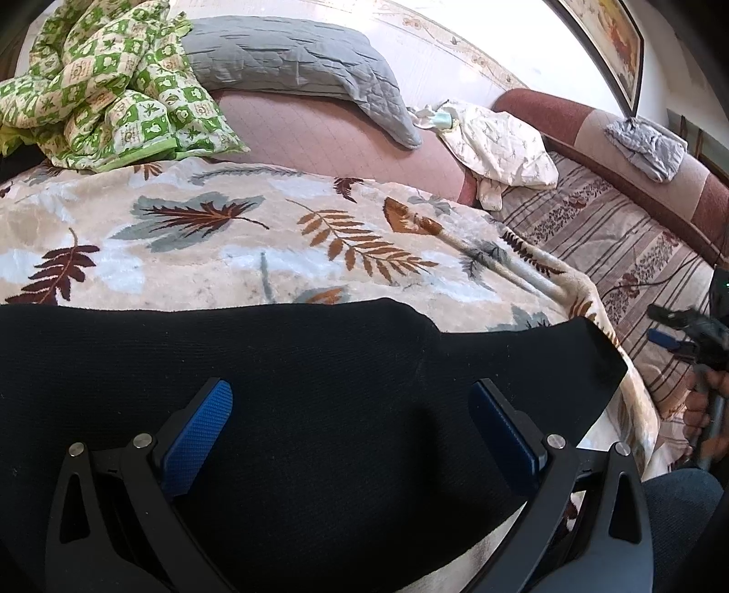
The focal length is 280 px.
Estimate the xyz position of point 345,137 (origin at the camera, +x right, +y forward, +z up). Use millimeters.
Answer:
(-11, 524, 338)

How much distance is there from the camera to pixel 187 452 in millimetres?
68

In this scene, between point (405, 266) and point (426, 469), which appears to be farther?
point (405, 266)

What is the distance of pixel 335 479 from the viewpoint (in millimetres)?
93

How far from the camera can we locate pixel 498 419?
84mm

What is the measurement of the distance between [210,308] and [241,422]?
0.255ft

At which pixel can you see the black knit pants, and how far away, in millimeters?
[296,388], 117 millimeters

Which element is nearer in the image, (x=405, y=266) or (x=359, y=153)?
(x=405, y=266)

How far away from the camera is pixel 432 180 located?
63.4cm

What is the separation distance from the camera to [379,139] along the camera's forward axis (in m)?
0.55

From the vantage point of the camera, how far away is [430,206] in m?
0.50

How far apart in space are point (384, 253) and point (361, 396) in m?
0.19

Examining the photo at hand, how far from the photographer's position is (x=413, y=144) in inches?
21.48

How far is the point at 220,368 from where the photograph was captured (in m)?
0.11

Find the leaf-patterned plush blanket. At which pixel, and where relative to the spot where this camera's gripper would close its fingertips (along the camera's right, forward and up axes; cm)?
(274, 237), offset (-6.6, 10.3, 8.7)

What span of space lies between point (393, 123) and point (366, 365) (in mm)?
549

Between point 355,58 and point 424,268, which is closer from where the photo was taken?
point 424,268

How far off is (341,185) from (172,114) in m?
0.32

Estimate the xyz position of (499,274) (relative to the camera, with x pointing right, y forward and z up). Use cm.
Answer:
(21.7, 36.7, 3.4)
